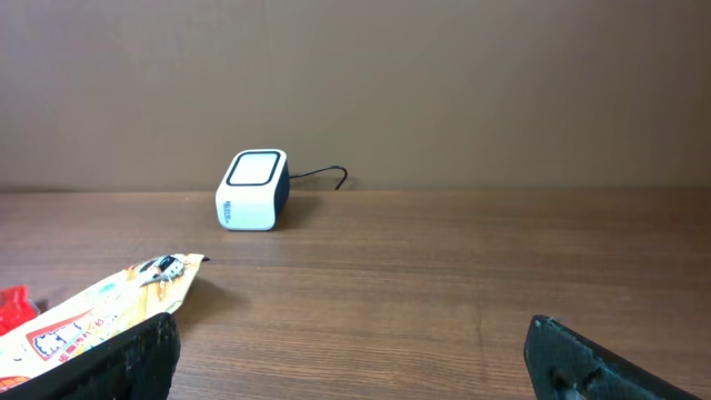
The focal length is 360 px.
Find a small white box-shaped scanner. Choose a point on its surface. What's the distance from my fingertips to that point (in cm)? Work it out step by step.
Where the fingertips would meet: pixel (351, 331), depth ≈ 9.5 cm
Small white box-shaped scanner: pixel (252, 190), depth ≈ 51.3 cm
Forward = object depth - fingertip depth = 51.3 - 9.5 = 41.8 cm
Right of the fingertips ≈ -14.1 cm
Down from the fingertips ≈ -4.7 cm
Distance = √(forward² + right² + down²) = √(41.8² + (-14.1)² + (-4.7)²) = 44.4 cm
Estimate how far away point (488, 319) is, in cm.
34.3
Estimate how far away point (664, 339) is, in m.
0.308
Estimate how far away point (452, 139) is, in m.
0.588
